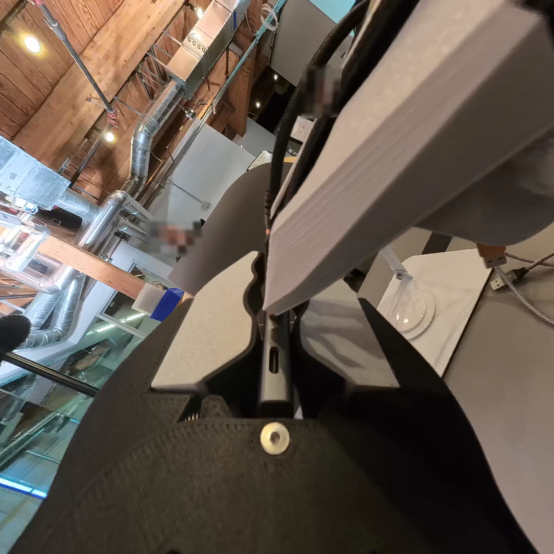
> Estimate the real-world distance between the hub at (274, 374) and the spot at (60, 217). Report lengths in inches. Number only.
150.9
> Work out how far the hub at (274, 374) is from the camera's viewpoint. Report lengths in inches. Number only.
2.6
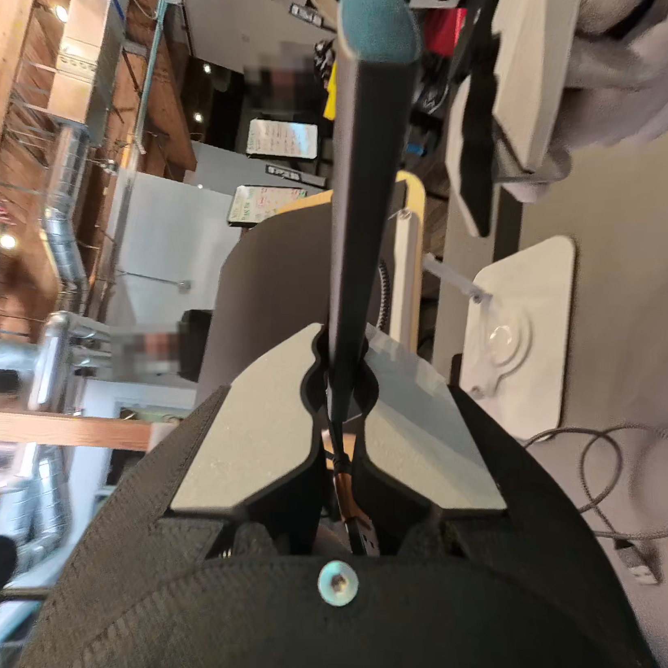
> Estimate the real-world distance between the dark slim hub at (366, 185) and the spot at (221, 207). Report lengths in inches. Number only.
203.0
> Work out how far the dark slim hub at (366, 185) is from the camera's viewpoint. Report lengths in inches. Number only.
2.0
